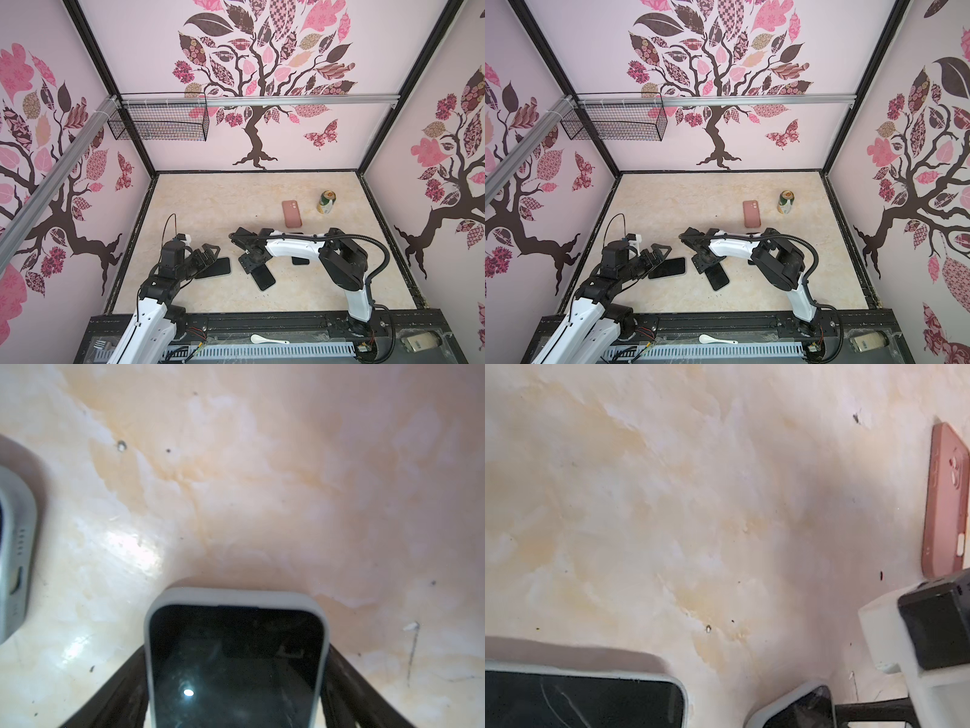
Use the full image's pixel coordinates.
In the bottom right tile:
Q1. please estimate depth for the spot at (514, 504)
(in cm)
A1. Its depth is about 17 cm.

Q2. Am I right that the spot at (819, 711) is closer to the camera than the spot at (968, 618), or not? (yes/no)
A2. No

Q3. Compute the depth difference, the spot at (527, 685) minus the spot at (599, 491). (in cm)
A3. Estimated -4 cm.

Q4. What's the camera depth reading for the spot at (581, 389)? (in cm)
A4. Maybe 20 cm.

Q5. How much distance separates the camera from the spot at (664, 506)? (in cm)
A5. Around 22 cm.

